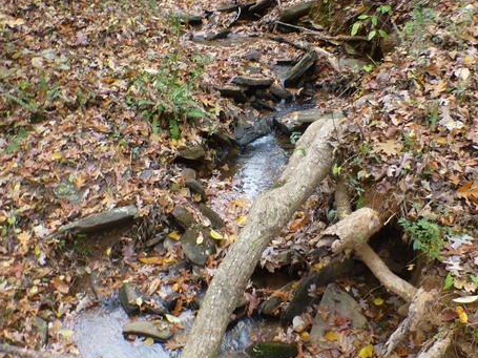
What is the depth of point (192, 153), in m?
3.910
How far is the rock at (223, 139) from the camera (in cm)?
310.0
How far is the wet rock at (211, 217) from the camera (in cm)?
250.0
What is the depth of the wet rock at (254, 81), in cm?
470.0
